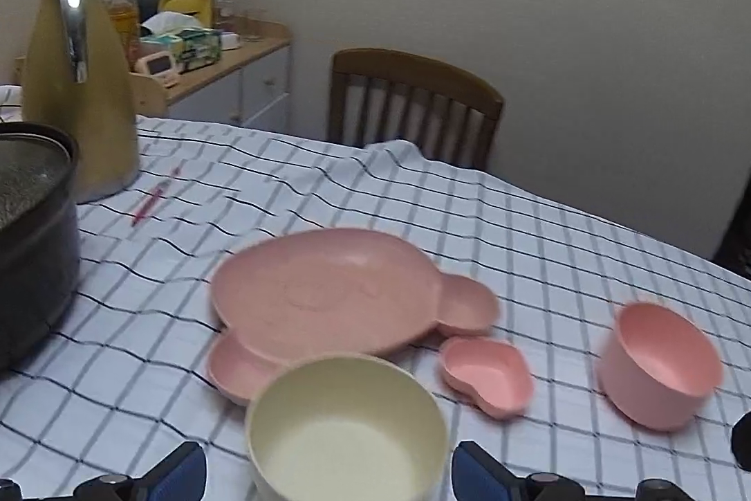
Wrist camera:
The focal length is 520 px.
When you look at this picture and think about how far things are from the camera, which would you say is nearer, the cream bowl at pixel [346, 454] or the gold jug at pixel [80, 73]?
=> the cream bowl
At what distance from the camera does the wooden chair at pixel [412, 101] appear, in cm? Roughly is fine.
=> approximately 120 centimeters
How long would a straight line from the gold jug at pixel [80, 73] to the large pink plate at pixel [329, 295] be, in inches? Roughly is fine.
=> approximately 13 inches
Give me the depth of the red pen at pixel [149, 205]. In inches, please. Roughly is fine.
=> approximately 22 inches
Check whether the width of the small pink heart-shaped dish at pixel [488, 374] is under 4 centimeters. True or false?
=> false
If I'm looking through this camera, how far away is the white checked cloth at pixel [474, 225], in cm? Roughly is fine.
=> approximately 57 centimeters
